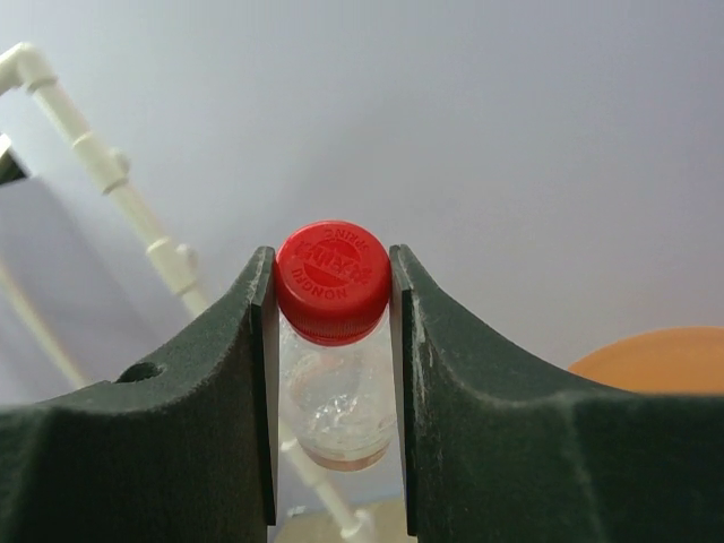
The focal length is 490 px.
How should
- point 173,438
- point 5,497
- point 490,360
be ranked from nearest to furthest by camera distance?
point 5,497
point 173,438
point 490,360

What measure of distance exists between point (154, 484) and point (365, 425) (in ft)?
0.36

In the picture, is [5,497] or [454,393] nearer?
[5,497]

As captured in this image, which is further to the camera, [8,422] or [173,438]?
[173,438]

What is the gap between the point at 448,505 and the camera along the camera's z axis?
71 mm

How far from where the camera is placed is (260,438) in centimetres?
10.0

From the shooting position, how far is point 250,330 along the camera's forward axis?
101mm

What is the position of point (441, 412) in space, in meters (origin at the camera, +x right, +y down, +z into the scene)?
(0.012, 0.021, 0.075)

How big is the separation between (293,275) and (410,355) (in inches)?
1.64

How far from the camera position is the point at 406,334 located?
0.11 meters

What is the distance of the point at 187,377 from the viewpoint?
6.8 centimetres

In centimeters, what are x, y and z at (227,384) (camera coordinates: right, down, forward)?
(-2.2, 1.8, 7.8)

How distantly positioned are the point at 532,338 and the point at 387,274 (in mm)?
547

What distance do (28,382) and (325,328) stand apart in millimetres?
739

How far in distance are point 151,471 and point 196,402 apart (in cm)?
1.4

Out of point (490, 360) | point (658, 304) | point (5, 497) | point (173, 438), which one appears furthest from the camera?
point (658, 304)

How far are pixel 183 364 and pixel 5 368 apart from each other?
0.77 m

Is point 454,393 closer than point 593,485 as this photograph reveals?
No

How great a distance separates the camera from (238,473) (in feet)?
0.27

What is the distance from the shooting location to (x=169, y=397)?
0.06 m

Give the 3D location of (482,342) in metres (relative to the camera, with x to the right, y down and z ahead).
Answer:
(0.020, 0.012, 0.085)

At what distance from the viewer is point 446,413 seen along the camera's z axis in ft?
0.23

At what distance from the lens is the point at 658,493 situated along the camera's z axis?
0.117 feet
